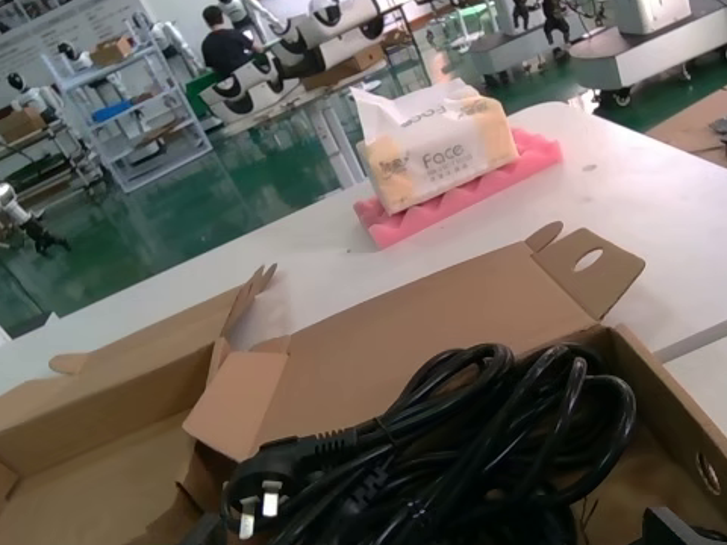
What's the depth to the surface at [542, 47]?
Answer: 10.4 ft
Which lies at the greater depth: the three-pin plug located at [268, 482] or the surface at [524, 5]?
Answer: the surface at [524, 5]
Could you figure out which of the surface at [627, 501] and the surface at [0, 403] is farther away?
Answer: the surface at [0, 403]
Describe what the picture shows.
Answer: Open cardboard boxes, one holding coiled black power cables, sit by a white table with a pack of tissues on pink foam, in a workshop with a green floor, shelves and robotic equipment.
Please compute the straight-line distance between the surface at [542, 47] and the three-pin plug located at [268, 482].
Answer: 10.9 ft
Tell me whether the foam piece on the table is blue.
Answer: No, the foam piece on the table is pink.
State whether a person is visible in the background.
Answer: Yes, one is visible.
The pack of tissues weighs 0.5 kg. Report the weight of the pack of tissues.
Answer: The pack of tissues weighs 0.5 kg.
